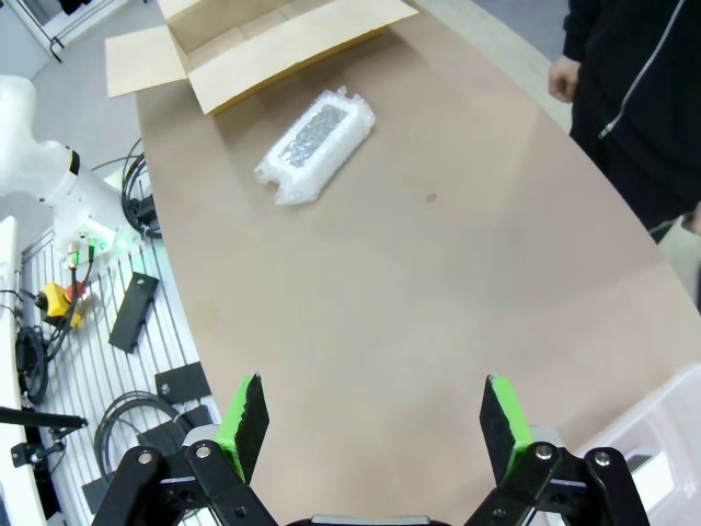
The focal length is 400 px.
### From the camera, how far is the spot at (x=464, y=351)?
~42.5 centimetres

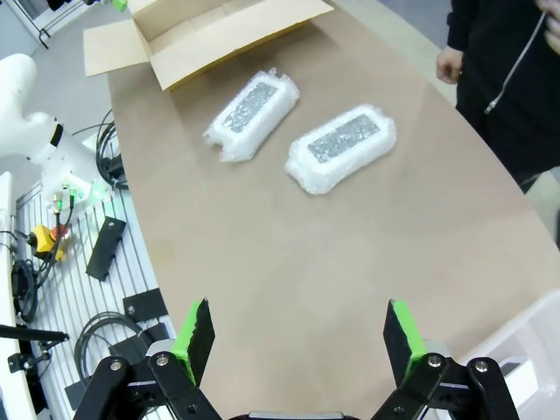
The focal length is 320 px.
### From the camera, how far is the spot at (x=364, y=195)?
~46.6 centimetres

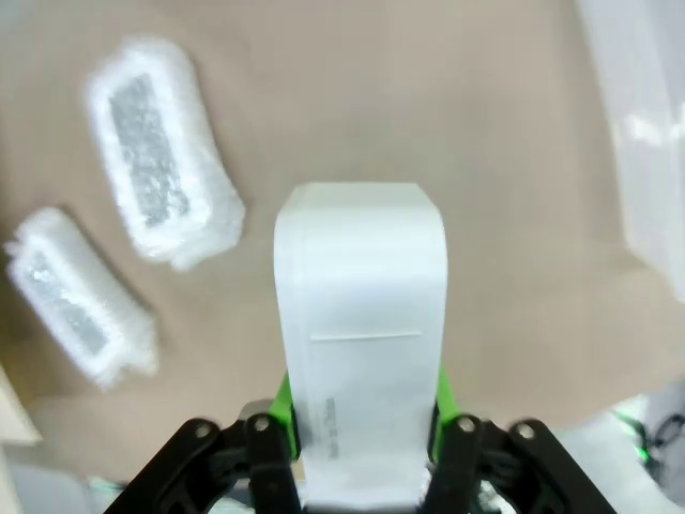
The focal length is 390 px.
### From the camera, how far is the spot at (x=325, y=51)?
~25.9 centimetres

